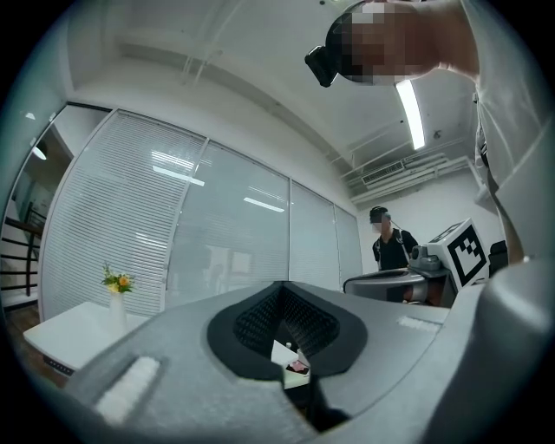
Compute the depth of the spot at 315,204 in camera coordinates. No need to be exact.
191 centimeters.
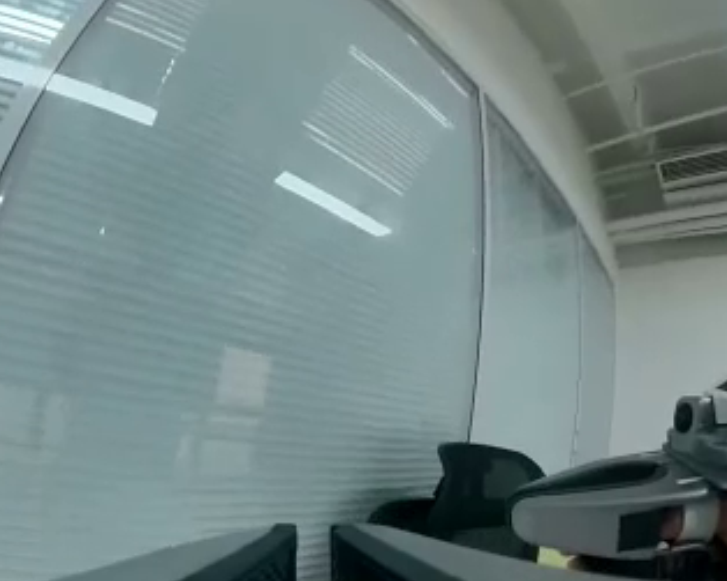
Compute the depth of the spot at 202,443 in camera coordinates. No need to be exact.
44 centimeters.
